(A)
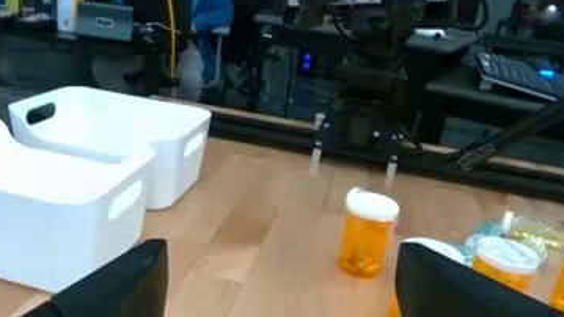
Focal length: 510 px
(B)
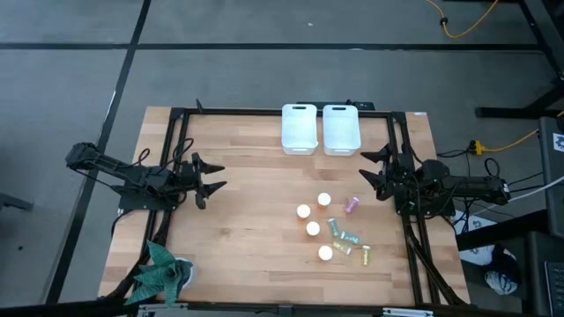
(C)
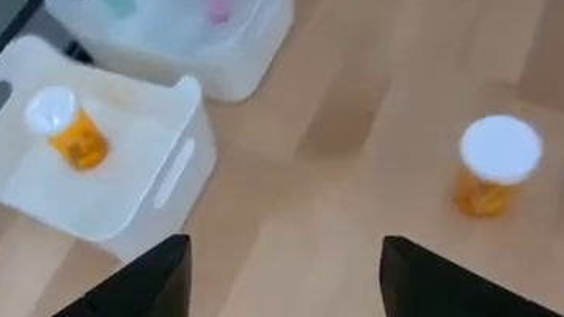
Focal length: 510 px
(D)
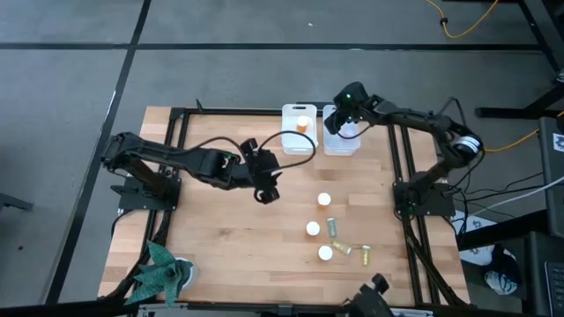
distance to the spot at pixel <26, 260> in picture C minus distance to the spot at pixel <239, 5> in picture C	-4.0 in.
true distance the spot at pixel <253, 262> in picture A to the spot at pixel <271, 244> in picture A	1.7 in.
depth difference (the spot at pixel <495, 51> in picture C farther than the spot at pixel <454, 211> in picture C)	2.7 in.
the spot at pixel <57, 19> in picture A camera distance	84.3 in.
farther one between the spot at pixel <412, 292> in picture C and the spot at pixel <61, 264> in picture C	The spot at pixel <61, 264> in picture C.
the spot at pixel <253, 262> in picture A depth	17.9 in.
